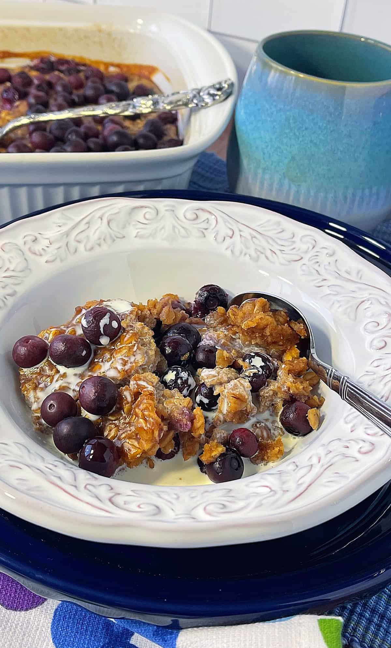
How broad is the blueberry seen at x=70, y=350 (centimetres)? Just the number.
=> 1.6
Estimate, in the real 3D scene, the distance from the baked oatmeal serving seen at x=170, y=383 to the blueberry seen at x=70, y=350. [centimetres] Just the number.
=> 4.0
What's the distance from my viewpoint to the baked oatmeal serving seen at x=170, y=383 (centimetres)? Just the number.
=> 34.7
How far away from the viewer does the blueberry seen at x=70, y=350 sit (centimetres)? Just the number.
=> 34.5
